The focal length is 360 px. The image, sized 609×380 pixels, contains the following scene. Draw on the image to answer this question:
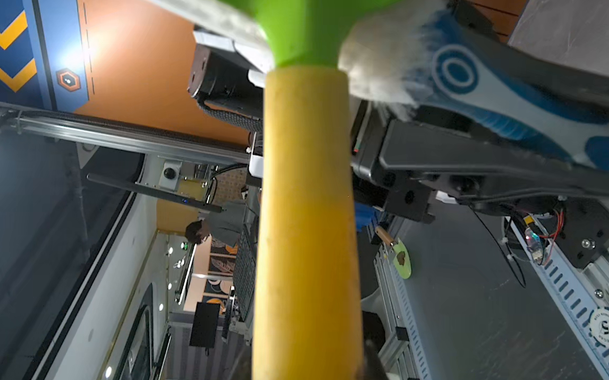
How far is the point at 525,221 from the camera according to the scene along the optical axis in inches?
20.40

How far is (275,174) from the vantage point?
7.1cm

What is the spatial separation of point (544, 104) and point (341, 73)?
3.04 inches

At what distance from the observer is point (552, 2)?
1.696 feet

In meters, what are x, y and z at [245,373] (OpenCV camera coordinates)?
(-0.014, 0.040, 0.086)

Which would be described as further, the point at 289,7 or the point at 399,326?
the point at 399,326

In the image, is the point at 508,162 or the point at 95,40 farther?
the point at 95,40

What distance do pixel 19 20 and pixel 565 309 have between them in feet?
3.115

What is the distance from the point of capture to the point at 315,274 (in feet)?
0.229

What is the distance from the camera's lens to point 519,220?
1.754 feet

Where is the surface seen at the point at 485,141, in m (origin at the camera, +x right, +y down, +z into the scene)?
(0.062, -0.016, 0.121)

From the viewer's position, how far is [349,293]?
0.073 meters

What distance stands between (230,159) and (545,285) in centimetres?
60.2

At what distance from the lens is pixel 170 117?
75.3cm

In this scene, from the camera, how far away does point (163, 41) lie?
0.657 meters

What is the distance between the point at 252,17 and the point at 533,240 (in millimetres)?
551

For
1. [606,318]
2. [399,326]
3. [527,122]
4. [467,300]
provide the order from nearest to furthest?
[527,122]
[606,318]
[467,300]
[399,326]

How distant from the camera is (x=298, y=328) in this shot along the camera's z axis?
70 mm

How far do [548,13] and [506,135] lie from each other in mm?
563

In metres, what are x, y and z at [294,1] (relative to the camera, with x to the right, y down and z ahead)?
(-0.002, -0.035, 0.070)

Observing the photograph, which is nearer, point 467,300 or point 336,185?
point 336,185

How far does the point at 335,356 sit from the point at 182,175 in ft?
2.615

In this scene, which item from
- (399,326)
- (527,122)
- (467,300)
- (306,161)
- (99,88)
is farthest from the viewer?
(399,326)
